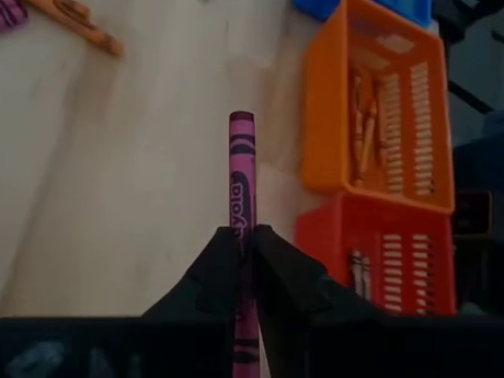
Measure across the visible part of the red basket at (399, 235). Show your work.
Real size ~ 11.7 cm
Edge pixels: (296, 234), (453, 272)
Size in the image = sqrt((453 - 296)**2 + (272 - 234)**2) = 162 px
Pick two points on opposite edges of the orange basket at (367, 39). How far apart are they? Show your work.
Real size ~ 11.8 cm
Edge pixels: (304, 97), (446, 104)
Size in the image = sqrt((446 - 304)**2 + (104 - 97)**2) = 142 px
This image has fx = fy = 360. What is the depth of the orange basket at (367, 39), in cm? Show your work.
Distance = focal length * real size / size in the image = 360 * 11.8 / 142 = 29.9 cm
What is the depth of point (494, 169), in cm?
94.6
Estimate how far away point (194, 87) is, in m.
0.257
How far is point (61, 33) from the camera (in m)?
0.222
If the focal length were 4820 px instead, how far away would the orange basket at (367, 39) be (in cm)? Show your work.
Distance = focal length * real size / size in the image = 4820 * 11.8 / 142 = 400.5 cm
